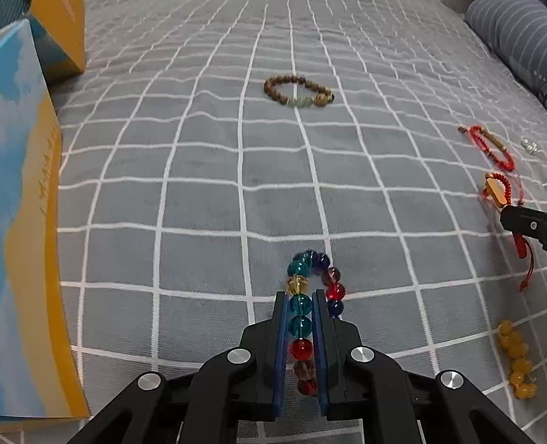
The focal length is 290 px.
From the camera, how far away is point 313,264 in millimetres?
149

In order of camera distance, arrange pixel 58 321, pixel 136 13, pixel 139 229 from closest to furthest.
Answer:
pixel 58 321 < pixel 139 229 < pixel 136 13

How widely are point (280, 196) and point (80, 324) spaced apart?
14.2 cm

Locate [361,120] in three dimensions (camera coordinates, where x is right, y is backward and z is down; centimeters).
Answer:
(7.7, -23.9, -9.2)

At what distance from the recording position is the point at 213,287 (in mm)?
143

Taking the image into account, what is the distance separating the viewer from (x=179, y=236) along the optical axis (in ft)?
0.511

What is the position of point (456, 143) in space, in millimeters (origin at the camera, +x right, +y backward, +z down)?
(181, -241, -82)

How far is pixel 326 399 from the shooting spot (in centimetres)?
6.2

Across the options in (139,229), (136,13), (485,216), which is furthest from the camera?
(136,13)

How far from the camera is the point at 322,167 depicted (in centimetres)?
19.7

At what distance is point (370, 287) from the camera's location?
15.1 centimetres

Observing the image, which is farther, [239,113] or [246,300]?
[239,113]

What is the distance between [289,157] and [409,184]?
9.0cm

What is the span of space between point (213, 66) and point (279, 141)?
152 mm

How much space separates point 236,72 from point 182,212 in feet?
0.624

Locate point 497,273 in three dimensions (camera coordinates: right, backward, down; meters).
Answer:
(0.159, -0.157, 0.036)

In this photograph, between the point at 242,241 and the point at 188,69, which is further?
the point at 188,69

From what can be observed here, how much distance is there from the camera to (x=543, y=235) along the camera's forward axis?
11.8cm

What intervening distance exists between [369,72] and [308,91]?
0.401 ft

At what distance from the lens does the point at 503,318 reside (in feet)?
0.455

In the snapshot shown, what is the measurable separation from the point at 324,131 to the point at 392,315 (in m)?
0.150

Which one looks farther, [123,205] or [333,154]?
[333,154]

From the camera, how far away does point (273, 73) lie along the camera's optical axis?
0.930 feet
